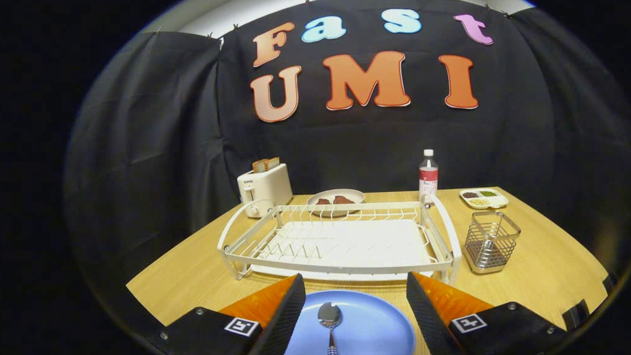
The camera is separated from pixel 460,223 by 0.400m.
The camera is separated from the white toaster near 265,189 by 0.636m.
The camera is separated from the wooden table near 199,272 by 0.358m.
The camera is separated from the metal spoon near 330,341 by 0.169m.
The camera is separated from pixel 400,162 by 0.771m.
